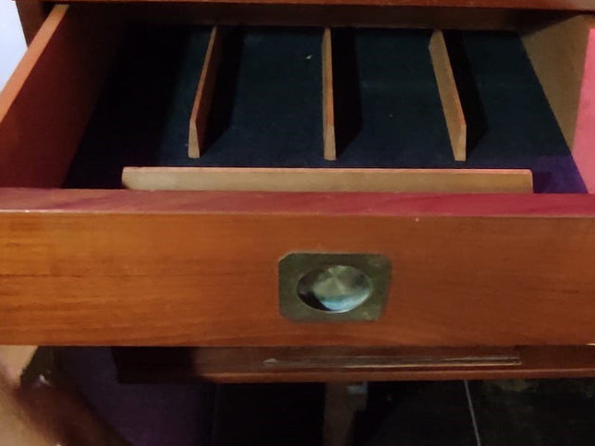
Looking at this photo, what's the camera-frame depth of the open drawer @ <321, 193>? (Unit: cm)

55.3 centimeters.

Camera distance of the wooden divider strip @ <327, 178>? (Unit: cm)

65.5 centimeters.

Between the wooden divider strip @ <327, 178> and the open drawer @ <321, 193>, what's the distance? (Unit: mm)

102 millimeters.

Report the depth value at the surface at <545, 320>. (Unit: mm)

589 millimeters.

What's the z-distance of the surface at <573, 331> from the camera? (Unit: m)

0.598 meters.

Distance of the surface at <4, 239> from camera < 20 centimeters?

No.

